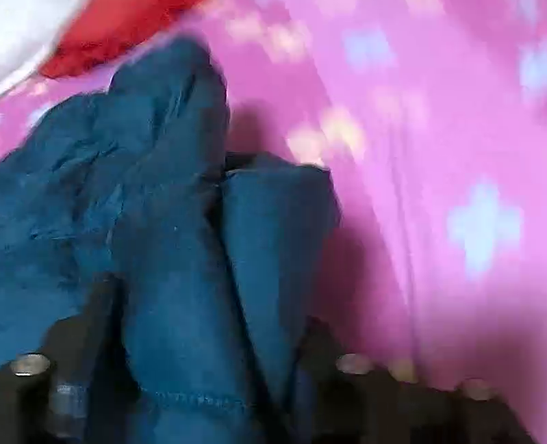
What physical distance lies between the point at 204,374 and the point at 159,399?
14 mm

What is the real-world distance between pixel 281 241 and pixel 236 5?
0.387 m

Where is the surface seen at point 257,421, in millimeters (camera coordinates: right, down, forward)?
(-2, 47, 91)

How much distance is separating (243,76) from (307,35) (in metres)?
0.068

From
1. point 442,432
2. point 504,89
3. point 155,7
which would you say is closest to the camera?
point 442,432

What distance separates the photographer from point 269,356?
0.314 ft

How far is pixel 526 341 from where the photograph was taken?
0.143 meters

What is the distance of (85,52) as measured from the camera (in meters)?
0.465

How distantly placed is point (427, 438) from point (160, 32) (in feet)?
1.556

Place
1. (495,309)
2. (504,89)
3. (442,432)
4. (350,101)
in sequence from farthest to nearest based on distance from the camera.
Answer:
(350,101), (504,89), (495,309), (442,432)

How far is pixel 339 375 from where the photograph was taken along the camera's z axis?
0.270ft

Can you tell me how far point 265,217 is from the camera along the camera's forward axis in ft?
0.394

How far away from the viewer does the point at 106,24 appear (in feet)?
1.511

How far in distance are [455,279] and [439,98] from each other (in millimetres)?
119

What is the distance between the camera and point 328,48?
1.008 feet

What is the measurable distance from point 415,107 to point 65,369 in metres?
0.230

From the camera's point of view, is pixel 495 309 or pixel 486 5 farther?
pixel 486 5

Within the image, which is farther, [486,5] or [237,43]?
[237,43]

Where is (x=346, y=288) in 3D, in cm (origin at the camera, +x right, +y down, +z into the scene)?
(3.3, 3.0, 18.6)

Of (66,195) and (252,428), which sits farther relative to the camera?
(66,195)

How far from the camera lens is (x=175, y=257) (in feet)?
0.359

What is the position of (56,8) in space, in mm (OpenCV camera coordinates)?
(-312, -318, 508)

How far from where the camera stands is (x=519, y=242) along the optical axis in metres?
0.168
